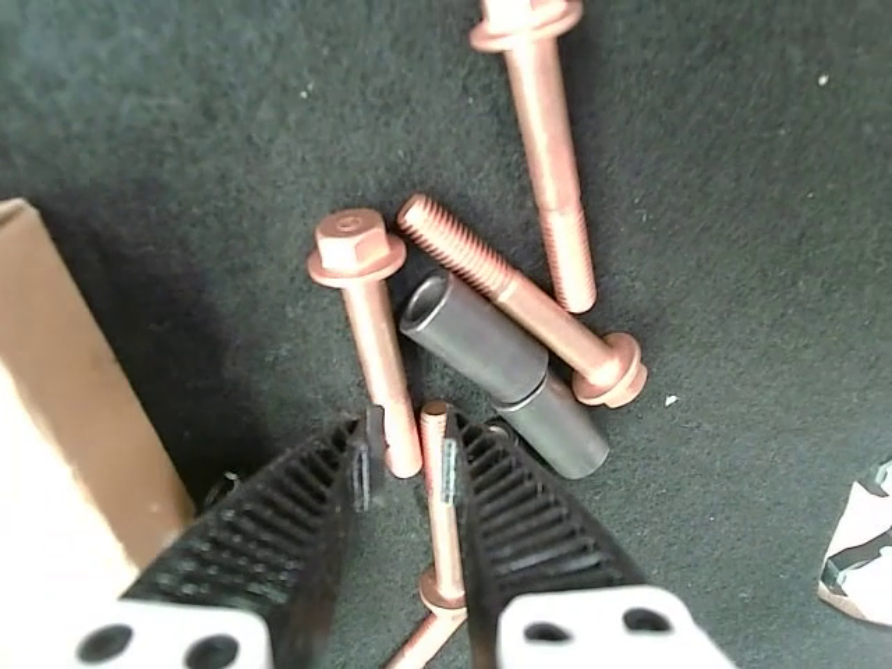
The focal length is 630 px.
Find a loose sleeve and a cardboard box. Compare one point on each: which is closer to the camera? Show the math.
Loose sleeve: at (473, 331), depth ~ 16.2 cm
Cardboard box: at (56, 378), depth ~ 14.0 cm
Compare the depths: 14.0 < 16.2
Closer to the camera: cardboard box
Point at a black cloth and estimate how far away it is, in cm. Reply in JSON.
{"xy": [725, 180], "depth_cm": 16.7}
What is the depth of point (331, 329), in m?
0.171
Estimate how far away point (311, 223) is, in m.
0.155
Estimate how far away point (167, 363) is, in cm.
16.8
